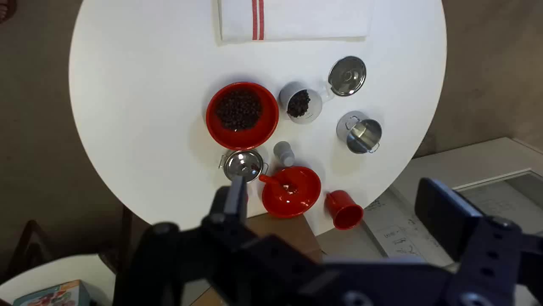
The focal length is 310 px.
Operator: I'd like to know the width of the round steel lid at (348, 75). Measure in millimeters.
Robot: Around 96 mm across.
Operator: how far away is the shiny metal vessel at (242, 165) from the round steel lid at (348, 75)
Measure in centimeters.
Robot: I'd say 33.0 cm.
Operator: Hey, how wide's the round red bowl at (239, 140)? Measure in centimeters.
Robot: The round red bowl at (239, 140): about 16.4 cm.
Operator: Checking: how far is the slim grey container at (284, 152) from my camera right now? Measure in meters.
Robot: 0.758 m from the camera.
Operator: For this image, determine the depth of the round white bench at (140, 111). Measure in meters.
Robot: I'd estimate 0.683 m.
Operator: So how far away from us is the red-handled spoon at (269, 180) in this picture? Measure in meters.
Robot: The camera is 0.770 m from the red-handled spoon at (269, 180).
